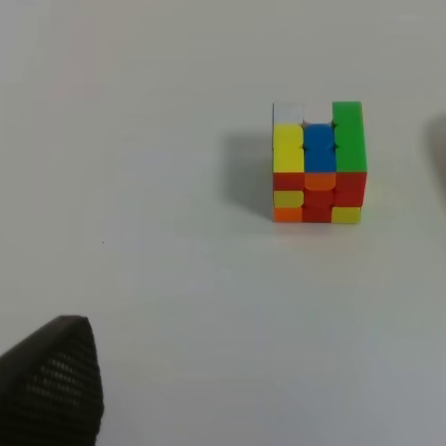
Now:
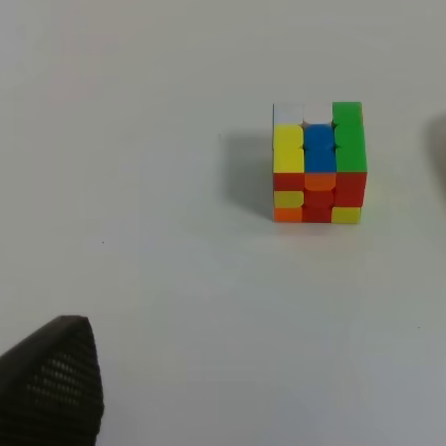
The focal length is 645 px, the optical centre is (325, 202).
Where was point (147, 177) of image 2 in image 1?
[205, 108]
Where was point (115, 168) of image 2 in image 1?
[177, 97]
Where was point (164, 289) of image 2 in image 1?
[219, 206]
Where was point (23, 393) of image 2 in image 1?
on the gripper
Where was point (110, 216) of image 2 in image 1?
[172, 140]
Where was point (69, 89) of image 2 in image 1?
[137, 24]
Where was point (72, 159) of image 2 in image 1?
[139, 87]
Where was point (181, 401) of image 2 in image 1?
[232, 302]
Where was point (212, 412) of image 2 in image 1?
[260, 313]
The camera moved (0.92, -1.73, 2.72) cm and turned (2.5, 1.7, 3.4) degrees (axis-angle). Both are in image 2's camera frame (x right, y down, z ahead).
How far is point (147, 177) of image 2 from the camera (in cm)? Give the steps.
Match in image 1: (205, 108)
Lens distortion: small
Corrected for the turn = (205, 108) rotated by (-2.5, -1.7, -3.4) degrees = (181, 144)
Disparity in x = 181 - 147 = 34 px
Pixels from centre = 181 - 325 = -144 px
Depth = (focal length × move right - pixels from centre × move ahead) / disparity = (645 × 0.92 - (-144) × 2.72) / 34 = (593.4 - (-391.68)) / 34 = 985.08 / 34 = 29.0 cm
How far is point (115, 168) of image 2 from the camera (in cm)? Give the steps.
Match in image 1: (177, 97)
Lens distortion: small
Corrected for the turn = (177, 97) rotated by (-2.5, -1.7, -3.4) degrees = (152, 135)
Disparity in x = 152 - 115 = 37 px
Pixels from centre = 152 - 325 = -173 px
Depth = (focal length × move right - pixels from centre × move ahead) / disparity = (645 × 0.92 - (-173) × 2.72) / 37 = (593.4 - (-470.56)) / 37 = 1063.96 / 37 = 28.8 cm
